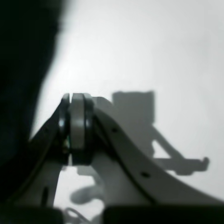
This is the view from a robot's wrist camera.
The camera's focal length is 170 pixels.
[request] Estimate the distance that separates pixel (166, 184) and pixel (117, 104). Report lengths in millimeters.
[reply] 116 millimeters
[request] Can you measure pixel (139, 106) to pixel (125, 150)? Report lengths in millimeters.
[reply] 102 millimeters
[request] Which one's nearer, pixel (73, 9) or pixel (125, 150)?
[reply] pixel (125, 150)
[request] Tell me the distance from the camera to pixel (192, 121). Report lengths in millimeters.
[reply] 177 millimeters
[request] Not the pixel distance, the real one: how far is pixel (192, 121) from pixel (122, 61)? Report lengths in millimeters.
[reply] 87 millimeters
[request] Which one is more distant from the lens: pixel (139, 106) or pixel (166, 184)?
[reply] pixel (139, 106)
[request] What distance separates pixel (117, 104) from the camera? Report lengths in millimeters.
[reply] 169 millimeters
[request] Estimate the distance from the camera to pixel (122, 61). Report lengths in millimeters.
[reply] 167 millimeters
